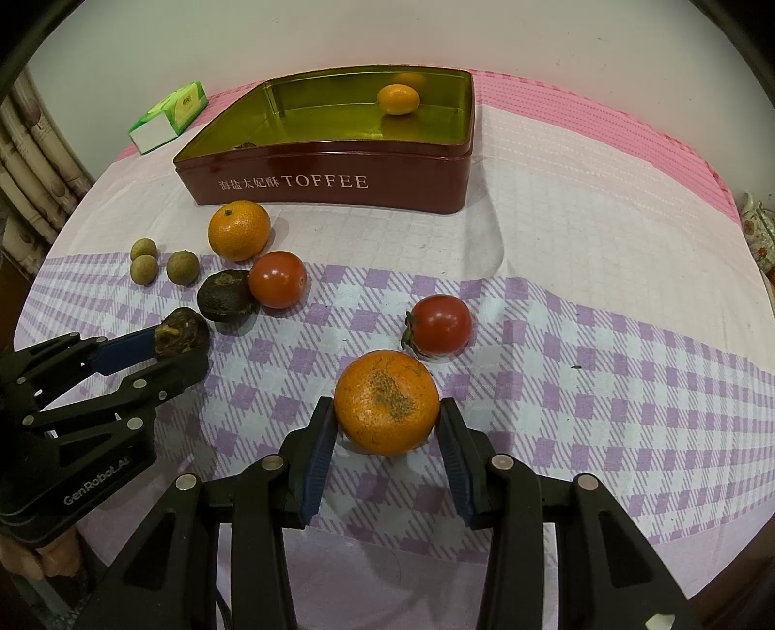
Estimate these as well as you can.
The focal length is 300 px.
required jaw opening for the small orange fruit at <386, 394> = 0.040 m.
the red tomato at <278, 274> distance from lens = 0.140 m.
